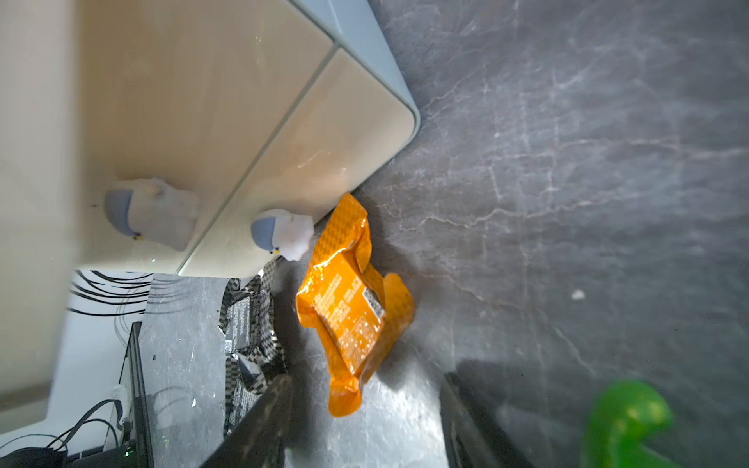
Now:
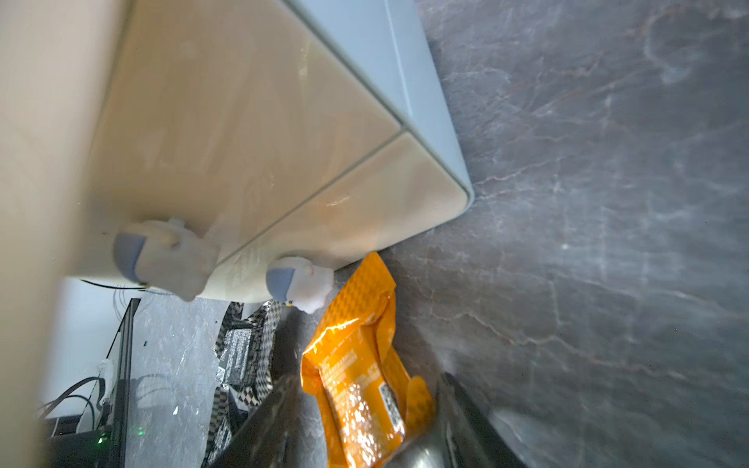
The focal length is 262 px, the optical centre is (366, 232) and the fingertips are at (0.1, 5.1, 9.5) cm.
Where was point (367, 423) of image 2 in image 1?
[357, 326]
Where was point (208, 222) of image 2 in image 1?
[189, 184]
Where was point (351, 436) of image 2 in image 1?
[345, 343]
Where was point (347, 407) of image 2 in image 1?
[339, 321]
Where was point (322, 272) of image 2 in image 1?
[302, 218]
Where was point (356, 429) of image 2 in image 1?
[348, 335]
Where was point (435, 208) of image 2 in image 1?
[389, 133]
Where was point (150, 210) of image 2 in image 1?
[132, 171]
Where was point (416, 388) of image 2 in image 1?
[392, 282]
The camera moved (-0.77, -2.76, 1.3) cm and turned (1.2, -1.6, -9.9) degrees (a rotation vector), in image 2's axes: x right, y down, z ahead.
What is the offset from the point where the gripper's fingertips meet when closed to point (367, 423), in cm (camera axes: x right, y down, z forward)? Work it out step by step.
In image 1: (357, 326)
Lens distortion: small
Corrected for the turn = (357, 326) rotated by (-1.2, 1.6, 9.9) degrees = (348, 330)
Disparity in y = 330 − 423 = -93 px
Pixels from centre = 330 − 232 = 98 px
Depth = (focal length × move down − pixels from centre × move ahead) ÷ disparity = (262 × (-2.76) − 98 × 1.3) ÷ (-93) = (-723.12 − 127.4) ÷ (-93) = -850.52 ÷ (-93) = 9.1 cm
Right of the camera ≈ 0.1 cm
Down from the camera ≈ 6.2 cm
Offset = (right, down, depth) − fingertips = (0.1, 6.2, 9.1) − (0.1, 5.1, 9.5) = (0.0, 1.1, -0.4) cm
Would the fingertips close on that exact spot? yes
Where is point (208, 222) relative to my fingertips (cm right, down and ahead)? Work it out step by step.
In image 1: (189, 184)
Lens distortion: small
Corrected for the turn = (189, 184) rotated by (-1.2, 1.6, 9.9) degrees = (210, 162)
Disparity in y = 162 − 222 = -60 px
Pixels from centre = 162 − 232 = -70 px
Depth = (focal length × move down − pixels from centre × move ahead) ÷ disparity = (262 × (-2.76) − (-70) × 1.3) ÷ (-60) = (-723.12 − (-91)) ÷ (-60) = -632.12 ÷ (-60) = 10.5 cm
Right of the camera = (x − centre x) × depth ÷ focal length = (208 − 366) × 10.5 ÷ 262 = -6.3 cm
Down from the camera = (y − centre y) × depth ÷ focal length = (222 − 232) × 10.5 ÷ 262 = -0.4 cm
Offset = (right, down, depth) − fingertips = (-6.3, -0.4, 10.5) − (0.1, 5.1, 9.5) = (-6.4, -5.5, 1.0) cm
Would the fingertips close on that exact spot? no
